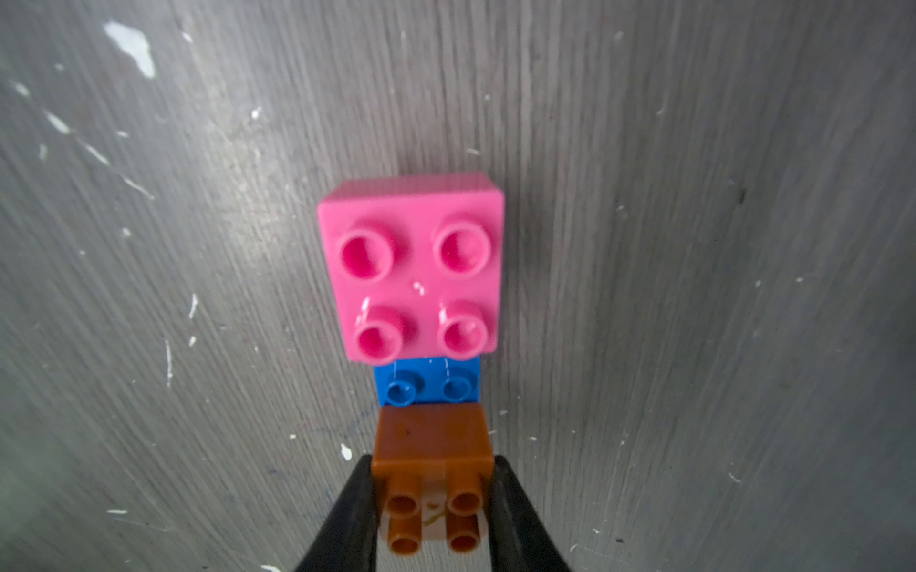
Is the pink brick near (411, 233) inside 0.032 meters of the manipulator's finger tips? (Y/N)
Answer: N
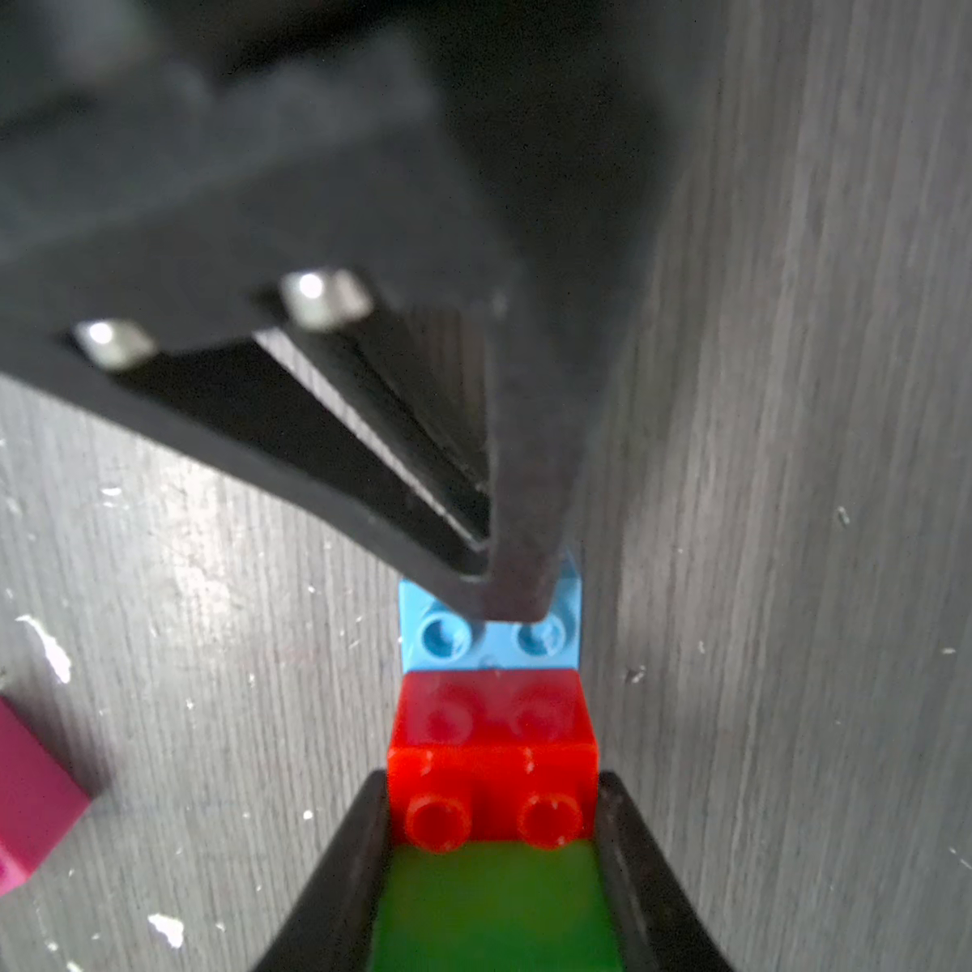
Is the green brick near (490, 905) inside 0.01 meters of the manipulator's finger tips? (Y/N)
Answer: N
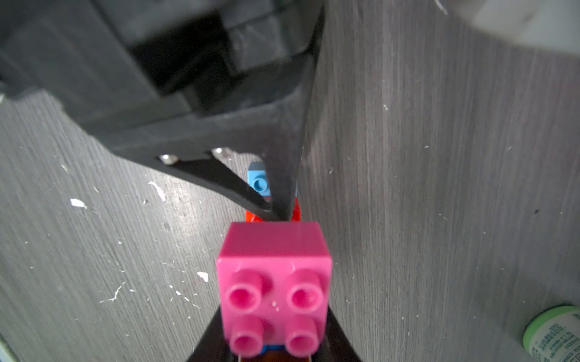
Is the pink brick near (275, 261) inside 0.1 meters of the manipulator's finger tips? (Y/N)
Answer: Y
